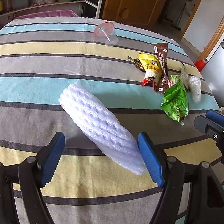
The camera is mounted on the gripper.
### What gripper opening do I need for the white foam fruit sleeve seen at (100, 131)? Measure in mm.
Approx. 33 mm

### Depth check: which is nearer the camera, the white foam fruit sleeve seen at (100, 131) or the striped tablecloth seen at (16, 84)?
The white foam fruit sleeve

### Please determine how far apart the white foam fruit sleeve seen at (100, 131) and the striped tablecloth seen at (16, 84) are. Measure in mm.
Approx. 136 mm

